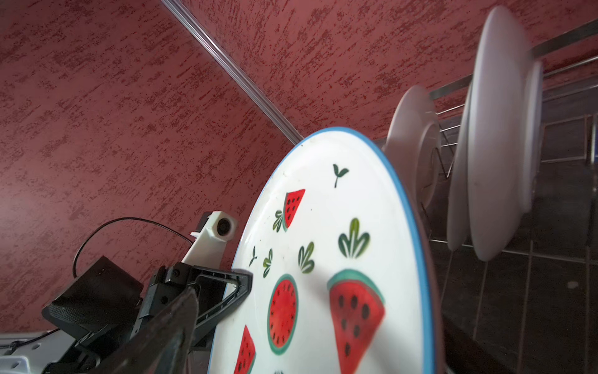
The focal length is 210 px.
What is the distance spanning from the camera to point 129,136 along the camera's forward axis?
0.615 m

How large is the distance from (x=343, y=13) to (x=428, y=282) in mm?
501

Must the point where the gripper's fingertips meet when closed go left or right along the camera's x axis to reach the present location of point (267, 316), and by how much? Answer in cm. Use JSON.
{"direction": "left", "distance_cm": 1.8}

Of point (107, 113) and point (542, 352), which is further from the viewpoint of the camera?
point (107, 113)

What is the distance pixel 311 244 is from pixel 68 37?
0.854 m

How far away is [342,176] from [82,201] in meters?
0.741

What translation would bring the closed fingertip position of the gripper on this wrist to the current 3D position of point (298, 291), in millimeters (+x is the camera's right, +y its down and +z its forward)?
(3, 10, 30)

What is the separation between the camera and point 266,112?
32.01 inches

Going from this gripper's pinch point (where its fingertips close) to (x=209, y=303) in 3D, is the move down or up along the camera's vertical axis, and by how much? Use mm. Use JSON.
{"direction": "down", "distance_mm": 66}

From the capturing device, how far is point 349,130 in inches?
4.72

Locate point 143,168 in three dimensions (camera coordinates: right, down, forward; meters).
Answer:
(-0.453, -0.038, 0.626)

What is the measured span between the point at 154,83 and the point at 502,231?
2.742 ft

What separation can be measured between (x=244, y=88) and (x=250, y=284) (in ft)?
2.394

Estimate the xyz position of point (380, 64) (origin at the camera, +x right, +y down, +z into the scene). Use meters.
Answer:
(0.184, -0.237, 0.455)

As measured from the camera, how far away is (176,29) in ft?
2.261

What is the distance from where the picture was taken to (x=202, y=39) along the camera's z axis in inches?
27.90

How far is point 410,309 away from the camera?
0.177ft

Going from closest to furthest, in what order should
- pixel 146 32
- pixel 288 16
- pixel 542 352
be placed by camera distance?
1. pixel 542 352
2. pixel 288 16
3. pixel 146 32

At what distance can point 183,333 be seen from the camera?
0.087m

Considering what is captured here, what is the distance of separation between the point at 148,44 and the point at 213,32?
7.91 inches

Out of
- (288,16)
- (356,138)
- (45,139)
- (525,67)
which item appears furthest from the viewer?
(45,139)

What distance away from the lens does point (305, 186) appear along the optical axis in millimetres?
160

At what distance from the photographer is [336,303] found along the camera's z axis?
3.57 inches

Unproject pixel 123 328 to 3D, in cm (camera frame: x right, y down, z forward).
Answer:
(-19.2, 15.3, 23.4)

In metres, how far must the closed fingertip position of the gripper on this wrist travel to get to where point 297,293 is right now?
0.033

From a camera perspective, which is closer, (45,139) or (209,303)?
(209,303)
